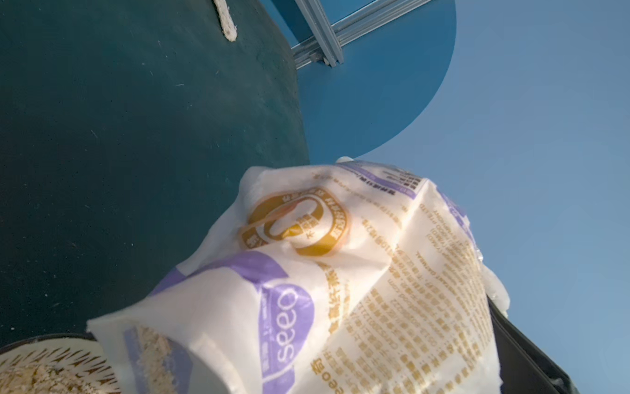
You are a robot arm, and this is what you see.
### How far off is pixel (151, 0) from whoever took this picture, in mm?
Its depth is about 303 mm.

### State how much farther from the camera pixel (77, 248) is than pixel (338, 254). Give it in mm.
By about 72 mm.

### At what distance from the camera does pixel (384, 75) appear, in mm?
Maybe 718 mm.

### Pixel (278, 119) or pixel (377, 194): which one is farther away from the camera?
pixel (278, 119)

